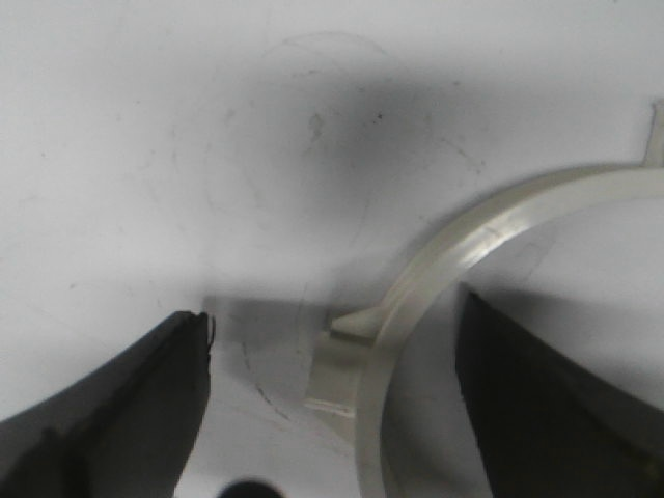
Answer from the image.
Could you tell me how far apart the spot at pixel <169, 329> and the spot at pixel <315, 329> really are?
4 cm
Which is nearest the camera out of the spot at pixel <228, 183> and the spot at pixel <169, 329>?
The spot at pixel <169, 329>
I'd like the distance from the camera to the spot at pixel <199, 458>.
14 cm
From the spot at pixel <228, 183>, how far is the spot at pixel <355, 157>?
3 cm
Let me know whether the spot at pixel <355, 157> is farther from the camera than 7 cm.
Yes
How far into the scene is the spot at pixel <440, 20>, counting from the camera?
12 cm
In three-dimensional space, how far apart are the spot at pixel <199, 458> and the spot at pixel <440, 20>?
13 cm
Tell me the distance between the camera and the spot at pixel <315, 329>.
13 cm
